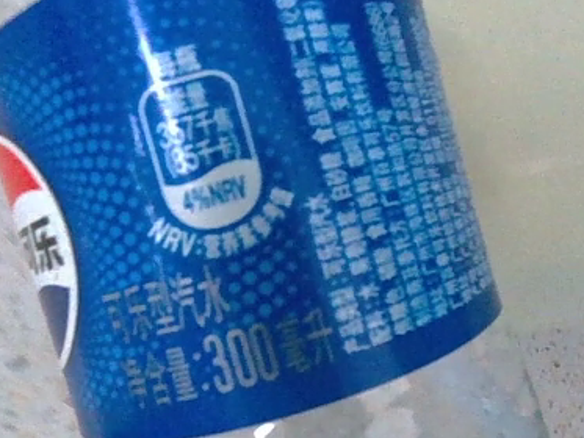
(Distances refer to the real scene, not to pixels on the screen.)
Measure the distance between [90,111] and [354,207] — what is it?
24 millimetres

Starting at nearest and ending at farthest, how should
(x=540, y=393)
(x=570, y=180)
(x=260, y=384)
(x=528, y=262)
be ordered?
1. (x=260, y=384)
2. (x=570, y=180)
3. (x=528, y=262)
4. (x=540, y=393)

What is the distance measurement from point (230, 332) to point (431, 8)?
157 millimetres

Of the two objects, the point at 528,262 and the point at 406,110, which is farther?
the point at 528,262

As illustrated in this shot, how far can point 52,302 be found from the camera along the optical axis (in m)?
0.061

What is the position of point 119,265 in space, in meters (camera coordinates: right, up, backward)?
(-0.015, -0.004, -0.054)

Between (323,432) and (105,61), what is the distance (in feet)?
0.120

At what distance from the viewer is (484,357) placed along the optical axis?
6.0cm

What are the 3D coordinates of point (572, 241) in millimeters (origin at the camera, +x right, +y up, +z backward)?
(67, -5, -142)

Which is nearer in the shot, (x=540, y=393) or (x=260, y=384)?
(x=260, y=384)

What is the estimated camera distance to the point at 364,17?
0.058 metres

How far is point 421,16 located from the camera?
0.068 meters

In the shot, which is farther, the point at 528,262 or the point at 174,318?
the point at 528,262

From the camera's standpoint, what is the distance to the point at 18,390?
187 millimetres

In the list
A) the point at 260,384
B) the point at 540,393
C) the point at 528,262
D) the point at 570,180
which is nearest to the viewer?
the point at 260,384

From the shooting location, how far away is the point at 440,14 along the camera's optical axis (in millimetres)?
179

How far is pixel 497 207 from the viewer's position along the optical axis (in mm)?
151

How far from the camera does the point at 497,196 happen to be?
0.490 ft

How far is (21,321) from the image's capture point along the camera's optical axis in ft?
0.634

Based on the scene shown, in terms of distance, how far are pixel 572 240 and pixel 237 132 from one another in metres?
0.115

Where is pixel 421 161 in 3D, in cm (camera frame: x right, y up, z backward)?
(1.3, 0.5, -5.9)
